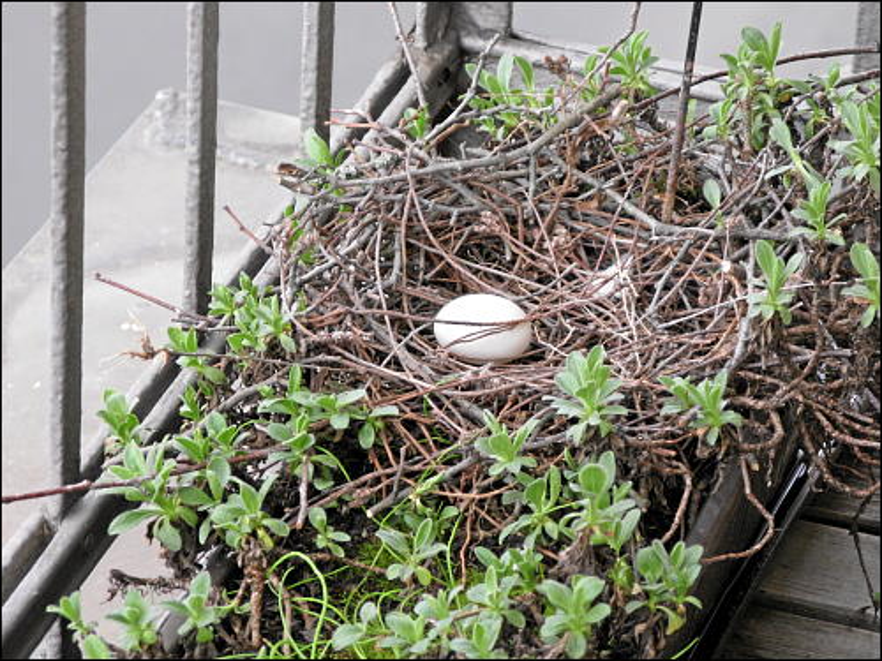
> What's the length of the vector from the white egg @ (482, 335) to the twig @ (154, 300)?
approximately 13.5 centimeters
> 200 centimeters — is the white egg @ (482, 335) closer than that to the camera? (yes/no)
yes
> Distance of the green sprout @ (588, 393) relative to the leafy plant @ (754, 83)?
approximately 22.2 centimeters
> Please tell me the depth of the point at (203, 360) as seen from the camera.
approximately 103.3 centimeters
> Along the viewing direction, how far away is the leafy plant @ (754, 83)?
approximately 111.7 centimeters
